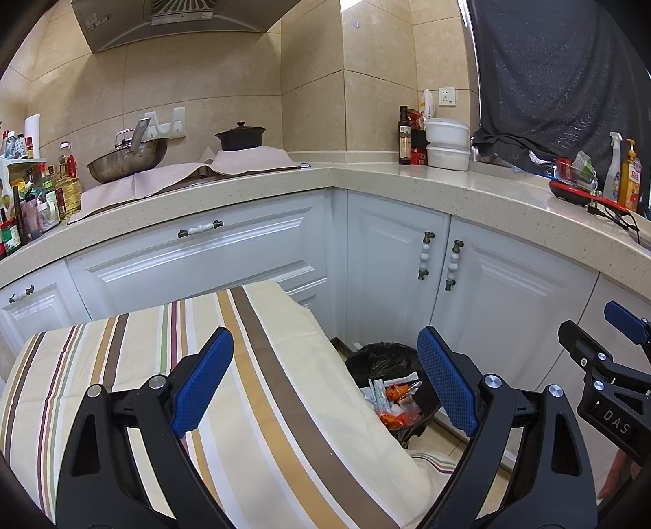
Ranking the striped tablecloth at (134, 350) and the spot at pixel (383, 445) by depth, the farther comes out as the striped tablecloth at (134, 350).
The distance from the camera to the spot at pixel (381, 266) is 27.4in.
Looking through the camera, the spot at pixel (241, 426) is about 9.4in away.
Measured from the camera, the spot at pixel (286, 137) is 44.0in away.
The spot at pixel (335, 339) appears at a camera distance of 41.3in.
